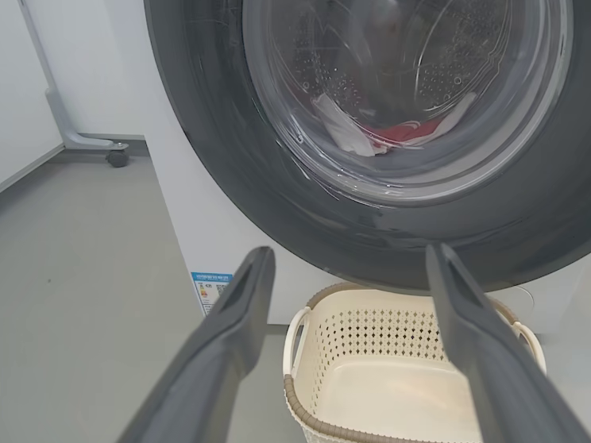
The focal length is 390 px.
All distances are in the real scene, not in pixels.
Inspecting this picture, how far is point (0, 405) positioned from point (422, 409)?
0.515m

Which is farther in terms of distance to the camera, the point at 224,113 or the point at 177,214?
the point at 177,214

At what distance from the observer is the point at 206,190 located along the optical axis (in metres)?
0.461

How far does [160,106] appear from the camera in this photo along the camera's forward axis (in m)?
0.402

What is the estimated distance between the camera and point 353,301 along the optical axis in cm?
50.5

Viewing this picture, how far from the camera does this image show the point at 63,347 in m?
0.588

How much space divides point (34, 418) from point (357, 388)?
0.388 m

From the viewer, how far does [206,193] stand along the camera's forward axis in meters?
0.462

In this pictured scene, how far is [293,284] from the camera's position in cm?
53.5

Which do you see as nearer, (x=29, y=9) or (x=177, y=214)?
(x=177, y=214)

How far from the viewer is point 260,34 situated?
355 millimetres

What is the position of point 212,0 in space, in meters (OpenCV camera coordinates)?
(-0.070, -0.186, 0.321)

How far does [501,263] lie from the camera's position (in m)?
0.334

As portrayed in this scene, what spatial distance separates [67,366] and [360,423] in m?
0.390

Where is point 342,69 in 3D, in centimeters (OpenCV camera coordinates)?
(5.1, -16.4, 40.5)

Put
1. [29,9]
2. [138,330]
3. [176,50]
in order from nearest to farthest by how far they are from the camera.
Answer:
[176,50] → [138,330] → [29,9]

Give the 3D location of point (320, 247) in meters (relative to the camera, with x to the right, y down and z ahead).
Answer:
(0.027, 0.026, 0.401)

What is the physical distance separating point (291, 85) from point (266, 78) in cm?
3.5

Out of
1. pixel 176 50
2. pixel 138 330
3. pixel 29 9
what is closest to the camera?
pixel 176 50

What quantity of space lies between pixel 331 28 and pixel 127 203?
2.037 feet

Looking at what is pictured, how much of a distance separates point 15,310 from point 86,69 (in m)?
0.515

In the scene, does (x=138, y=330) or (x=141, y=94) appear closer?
(x=141, y=94)

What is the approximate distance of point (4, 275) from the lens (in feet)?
2.323
